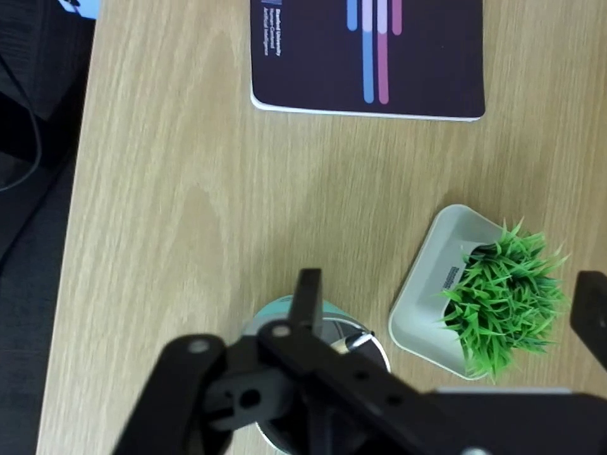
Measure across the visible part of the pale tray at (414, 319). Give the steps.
Physical size ≈ 14.3 cm
Edges: (432, 362), (457, 204)
Apparent size = √((457 − 432)² + (362 − 204)²) = 160 px
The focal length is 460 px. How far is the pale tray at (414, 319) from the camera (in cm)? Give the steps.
Distance = focal length × physical size / apparent size = 460 × 14.3 / 160 = 41.1 cm
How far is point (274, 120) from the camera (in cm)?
37.1
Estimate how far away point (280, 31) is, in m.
0.366
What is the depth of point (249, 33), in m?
0.363
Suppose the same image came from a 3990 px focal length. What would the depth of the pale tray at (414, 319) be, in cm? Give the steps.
Distance = focal length × physical size / apparent size = 3990 × 14.3 / 160 = 356.6 cm
